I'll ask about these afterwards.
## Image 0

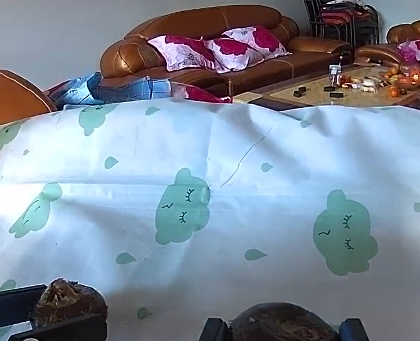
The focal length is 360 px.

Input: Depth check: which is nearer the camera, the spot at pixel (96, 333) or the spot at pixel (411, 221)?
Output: The spot at pixel (96, 333)
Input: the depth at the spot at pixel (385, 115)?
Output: 26.0 centimetres
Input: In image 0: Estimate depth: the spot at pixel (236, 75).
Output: 236.2 centimetres
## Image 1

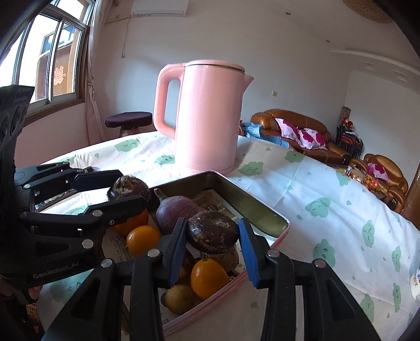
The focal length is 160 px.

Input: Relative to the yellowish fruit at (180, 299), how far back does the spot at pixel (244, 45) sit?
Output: 175.2 centimetres
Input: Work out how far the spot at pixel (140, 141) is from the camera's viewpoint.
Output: 39.4 centimetres
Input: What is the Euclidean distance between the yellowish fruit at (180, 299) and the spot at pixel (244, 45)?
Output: 290.8 centimetres
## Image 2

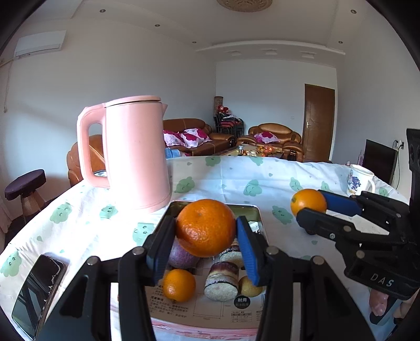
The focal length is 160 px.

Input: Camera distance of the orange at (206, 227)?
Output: 10.5 centimetres
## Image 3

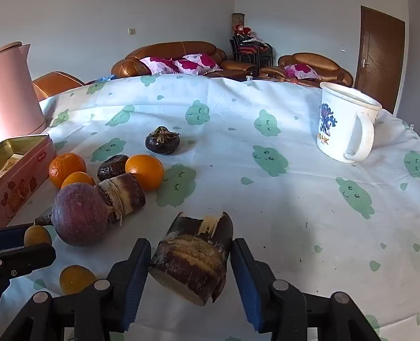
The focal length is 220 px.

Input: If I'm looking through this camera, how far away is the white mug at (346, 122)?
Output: 23.8 centimetres
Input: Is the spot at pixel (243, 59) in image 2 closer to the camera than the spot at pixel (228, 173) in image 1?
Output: No
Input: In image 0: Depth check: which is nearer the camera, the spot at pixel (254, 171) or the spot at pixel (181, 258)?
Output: The spot at pixel (181, 258)
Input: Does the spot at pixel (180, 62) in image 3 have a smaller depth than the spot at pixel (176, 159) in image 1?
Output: No
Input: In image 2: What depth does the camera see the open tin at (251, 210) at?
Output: 25.6 centimetres
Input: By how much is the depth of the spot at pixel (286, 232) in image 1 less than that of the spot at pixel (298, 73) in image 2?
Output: 287.7 centimetres
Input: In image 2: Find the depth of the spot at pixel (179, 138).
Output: 256.2 centimetres
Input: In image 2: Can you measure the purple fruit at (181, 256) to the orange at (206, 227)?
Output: 9.0 centimetres
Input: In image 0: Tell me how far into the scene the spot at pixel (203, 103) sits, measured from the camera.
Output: 31.7 centimetres
